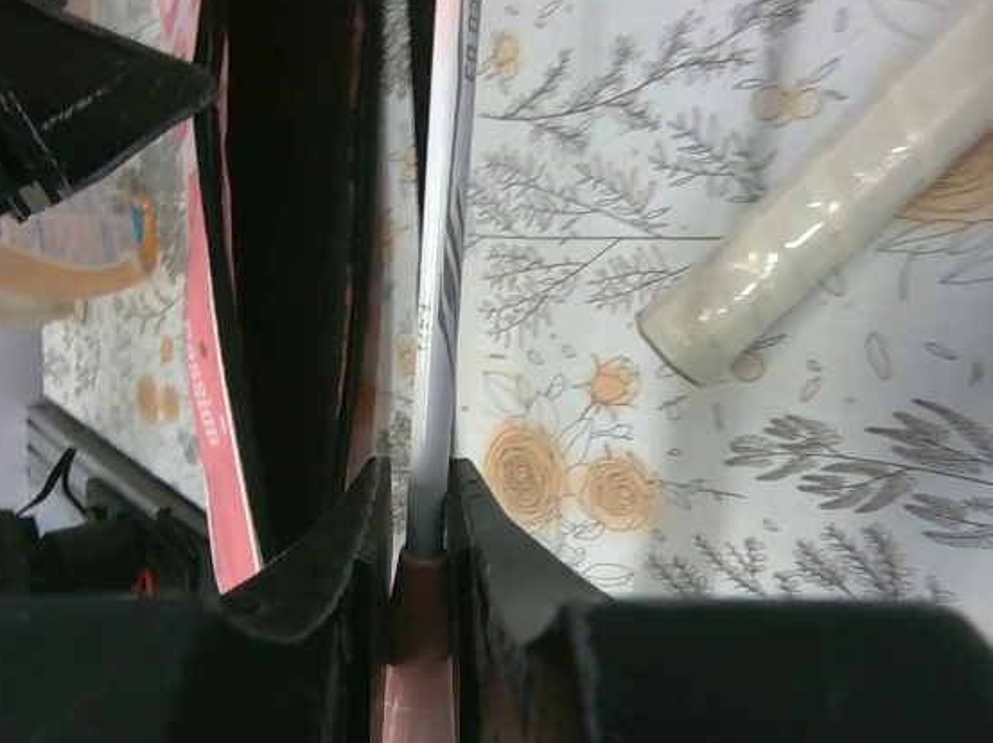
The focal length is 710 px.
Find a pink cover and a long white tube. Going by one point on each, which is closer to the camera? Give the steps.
Pink cover: pixel (209, 404), depth ≈ 30.2 cm
Long white tube: pixel (927, 112), depth ≈ 15.8 cm
Compare the depths: 15.8 < 30.2
Closer: long white tube
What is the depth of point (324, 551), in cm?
9.2
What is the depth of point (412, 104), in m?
0.305
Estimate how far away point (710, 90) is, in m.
0.214
